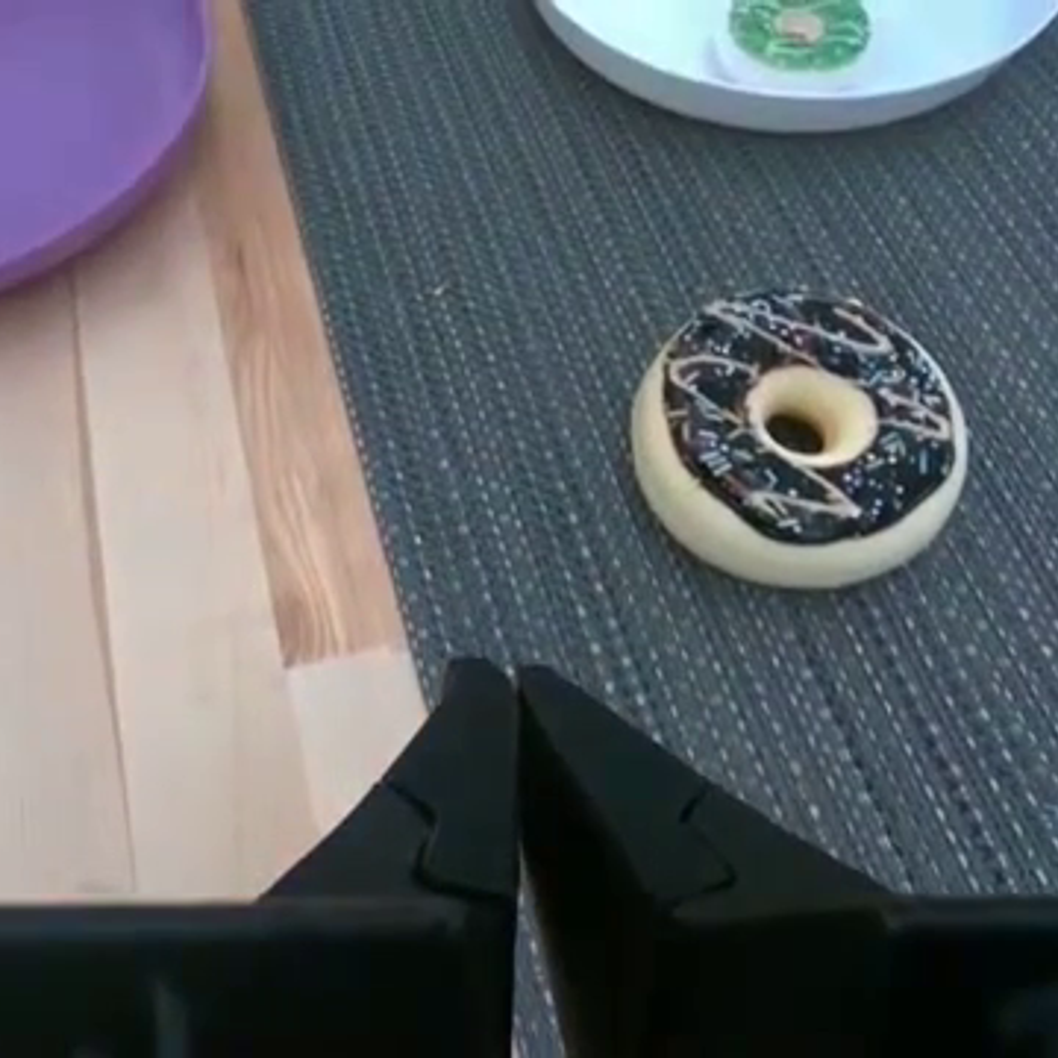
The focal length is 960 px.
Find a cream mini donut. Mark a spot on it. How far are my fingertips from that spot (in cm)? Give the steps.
Where the fingertips would meet: at (518, 700), depth ~ 10.9 cm
Cream mini donut: at (800, 424), depth ~ 25.0 cm
Ahead = object depth - fingertip depth = 25.0 - 10.9 = 14.1 cm
Right of the fingertips ~ 8.8 cm
Down from the fingertips ~ -4.8 cm
Straight-line distance = sqrt(ahead**2 + right**2 + down**2) = sqrt(14.1**2 + 8.8**2 + (-4.8)**2) = 17.3 cm
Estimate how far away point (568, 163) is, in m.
0.32
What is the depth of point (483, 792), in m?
0.07
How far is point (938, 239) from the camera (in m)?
0.30
